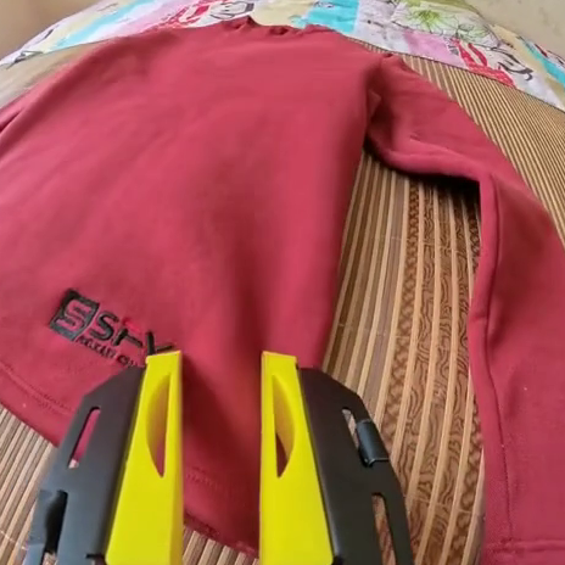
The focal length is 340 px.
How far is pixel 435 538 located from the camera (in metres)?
0.14

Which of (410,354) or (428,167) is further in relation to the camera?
(428,167)

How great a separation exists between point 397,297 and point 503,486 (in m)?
0.14

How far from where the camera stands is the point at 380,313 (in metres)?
0.24

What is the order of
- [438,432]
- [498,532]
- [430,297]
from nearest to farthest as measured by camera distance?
[498,532] → [438,432] → [430,297]

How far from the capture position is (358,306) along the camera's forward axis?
0.24 meters

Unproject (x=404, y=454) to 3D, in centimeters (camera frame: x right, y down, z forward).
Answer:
(7.4, 9.2, 17.3)

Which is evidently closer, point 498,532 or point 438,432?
point 498,532

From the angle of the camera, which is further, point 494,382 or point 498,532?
point 494,382

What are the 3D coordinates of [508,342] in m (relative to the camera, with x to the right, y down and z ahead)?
(0.153, 0.031, 0.204)

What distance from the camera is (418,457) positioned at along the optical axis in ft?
0.56

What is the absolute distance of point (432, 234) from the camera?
11.26 inches

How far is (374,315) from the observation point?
0.23m

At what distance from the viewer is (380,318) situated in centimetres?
23.4

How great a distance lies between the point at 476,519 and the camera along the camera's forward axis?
0.487 ft

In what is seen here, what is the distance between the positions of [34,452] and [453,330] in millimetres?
282

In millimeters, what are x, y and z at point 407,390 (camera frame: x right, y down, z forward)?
(79, 63, 200)

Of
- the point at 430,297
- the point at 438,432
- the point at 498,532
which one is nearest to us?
the point at 498,532

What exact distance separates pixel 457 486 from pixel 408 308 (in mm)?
121

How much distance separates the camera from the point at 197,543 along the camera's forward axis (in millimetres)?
126

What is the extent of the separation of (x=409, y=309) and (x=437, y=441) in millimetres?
92

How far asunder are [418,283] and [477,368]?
3.05 inches

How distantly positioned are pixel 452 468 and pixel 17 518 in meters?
0.25
